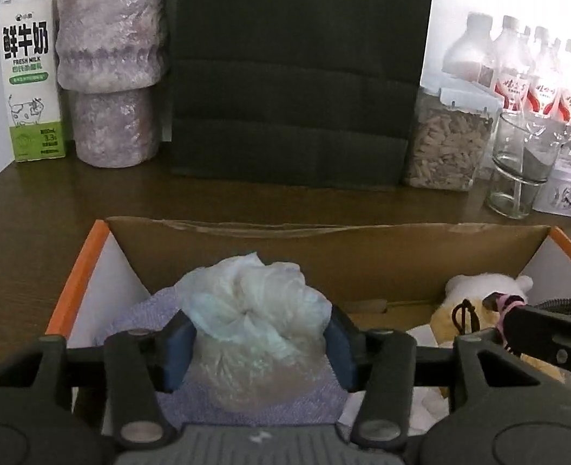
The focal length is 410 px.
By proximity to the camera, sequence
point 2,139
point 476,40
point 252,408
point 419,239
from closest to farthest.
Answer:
1. point 252,408
2. point 419,239
3. point 476,40
4. point 2,139

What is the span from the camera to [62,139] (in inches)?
17.05

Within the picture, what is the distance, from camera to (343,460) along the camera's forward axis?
53 mm

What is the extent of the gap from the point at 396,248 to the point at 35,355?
0.223 meters

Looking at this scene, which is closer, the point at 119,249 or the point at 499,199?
the point at 119,249

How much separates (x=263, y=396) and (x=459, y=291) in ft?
0.541

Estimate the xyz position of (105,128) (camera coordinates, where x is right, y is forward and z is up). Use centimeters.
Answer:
(-19.9, 40.7, 11.4)

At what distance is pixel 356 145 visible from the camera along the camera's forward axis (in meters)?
0.420

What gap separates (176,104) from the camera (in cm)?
39.3

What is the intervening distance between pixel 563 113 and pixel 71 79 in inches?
25.00

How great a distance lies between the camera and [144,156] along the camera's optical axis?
446 millimetres

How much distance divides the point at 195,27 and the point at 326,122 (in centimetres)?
16.4

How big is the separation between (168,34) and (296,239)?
296 mm

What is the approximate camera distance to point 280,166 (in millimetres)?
432

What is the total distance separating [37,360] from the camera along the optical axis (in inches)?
3.12

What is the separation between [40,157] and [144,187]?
6.56 inches

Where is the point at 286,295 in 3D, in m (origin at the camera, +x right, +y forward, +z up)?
(0.000, 0.134, -0.021)

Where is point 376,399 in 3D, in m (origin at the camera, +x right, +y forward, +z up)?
(0.018, 0.071, -0.032)

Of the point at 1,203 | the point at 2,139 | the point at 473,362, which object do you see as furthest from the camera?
the point at 2,139

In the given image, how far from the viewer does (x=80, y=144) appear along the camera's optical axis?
0.426 meters

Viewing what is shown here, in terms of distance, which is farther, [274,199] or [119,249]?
[274,199]

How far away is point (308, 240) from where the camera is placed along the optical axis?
24.6 cm
